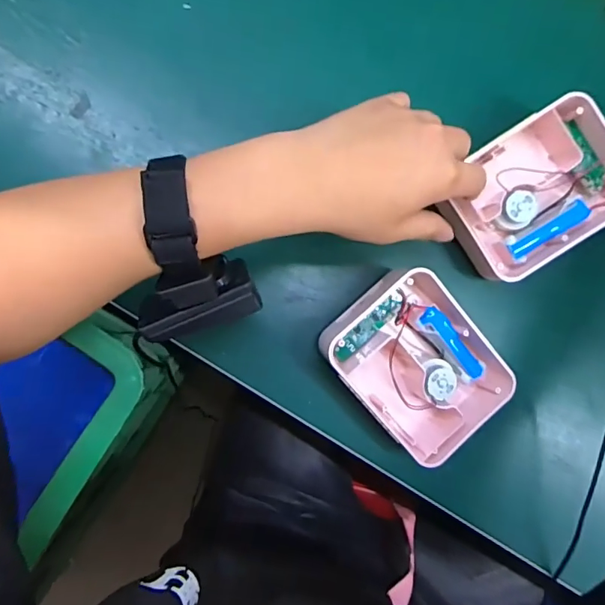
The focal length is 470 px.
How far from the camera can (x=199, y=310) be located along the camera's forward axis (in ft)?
0.89

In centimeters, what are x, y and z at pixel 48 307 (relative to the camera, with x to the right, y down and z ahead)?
(-13.6, 0.3, 25.1)

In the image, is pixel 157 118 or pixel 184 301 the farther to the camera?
pixel 157 118

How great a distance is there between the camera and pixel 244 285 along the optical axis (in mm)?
273

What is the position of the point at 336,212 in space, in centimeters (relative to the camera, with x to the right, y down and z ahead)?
(1.9, -5.1, 26.6)

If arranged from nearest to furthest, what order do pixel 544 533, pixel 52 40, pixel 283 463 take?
pixel 52 40, pixel 544 533, pixel 283 463

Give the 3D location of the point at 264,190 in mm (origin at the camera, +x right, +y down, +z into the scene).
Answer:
(-20, -60, 251)

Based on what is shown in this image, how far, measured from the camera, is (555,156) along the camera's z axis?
0.38 meters

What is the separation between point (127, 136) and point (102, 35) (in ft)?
0.27

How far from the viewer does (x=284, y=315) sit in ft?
1.28

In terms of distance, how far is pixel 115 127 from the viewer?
1.215 feet

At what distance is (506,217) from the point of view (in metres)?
0.36

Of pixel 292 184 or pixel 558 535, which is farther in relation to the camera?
pixel 558 535

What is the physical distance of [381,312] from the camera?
14.16 inches

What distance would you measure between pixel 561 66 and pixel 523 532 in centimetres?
41.7

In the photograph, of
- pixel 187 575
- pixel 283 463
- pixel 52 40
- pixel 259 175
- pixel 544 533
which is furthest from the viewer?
pixel 283 463

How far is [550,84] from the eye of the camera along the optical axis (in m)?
0.43

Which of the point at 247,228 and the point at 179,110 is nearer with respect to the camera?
the point at 247,228

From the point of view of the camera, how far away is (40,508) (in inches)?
11.43

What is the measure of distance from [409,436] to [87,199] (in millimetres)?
287

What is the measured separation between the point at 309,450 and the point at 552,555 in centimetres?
26.8

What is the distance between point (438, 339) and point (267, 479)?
0.970 ft

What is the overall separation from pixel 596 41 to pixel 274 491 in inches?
21.92
